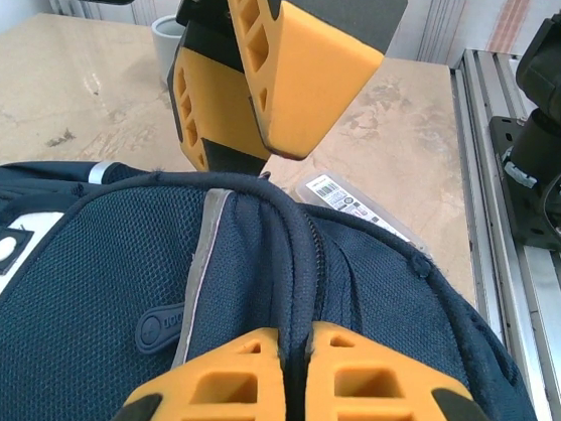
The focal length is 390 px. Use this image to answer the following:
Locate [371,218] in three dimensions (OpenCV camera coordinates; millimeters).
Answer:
(79, 6, 342)

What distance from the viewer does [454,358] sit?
10.3 cm

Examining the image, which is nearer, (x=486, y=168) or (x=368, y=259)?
(x=368, y=259)

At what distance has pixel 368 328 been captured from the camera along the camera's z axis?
10.3cm

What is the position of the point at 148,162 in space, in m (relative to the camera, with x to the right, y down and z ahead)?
(-0.137, -0.050, 0.410)

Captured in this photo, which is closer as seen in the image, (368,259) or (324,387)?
(324,387)

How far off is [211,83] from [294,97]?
2.53 inches

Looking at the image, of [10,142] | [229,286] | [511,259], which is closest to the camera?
[229,286]

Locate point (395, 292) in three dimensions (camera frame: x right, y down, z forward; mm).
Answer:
(33, 23, 112)

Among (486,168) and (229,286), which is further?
(486,168)

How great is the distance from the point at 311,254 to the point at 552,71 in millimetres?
331

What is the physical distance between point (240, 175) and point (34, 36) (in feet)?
2.250

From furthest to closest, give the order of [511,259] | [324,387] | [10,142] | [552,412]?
[10,142] > [511,259] > [552,412] > [324,387]

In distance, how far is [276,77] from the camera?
0.345 ft

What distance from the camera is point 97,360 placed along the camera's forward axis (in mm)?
131

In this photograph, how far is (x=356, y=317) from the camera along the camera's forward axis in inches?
4.12

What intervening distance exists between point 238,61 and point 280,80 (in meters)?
0.074

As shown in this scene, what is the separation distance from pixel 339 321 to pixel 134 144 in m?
0.388

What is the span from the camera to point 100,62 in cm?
56.4

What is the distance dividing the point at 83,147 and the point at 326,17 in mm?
393

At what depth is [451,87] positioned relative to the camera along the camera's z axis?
21.20 inches

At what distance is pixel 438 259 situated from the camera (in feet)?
1.079

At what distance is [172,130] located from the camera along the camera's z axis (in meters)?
0.452
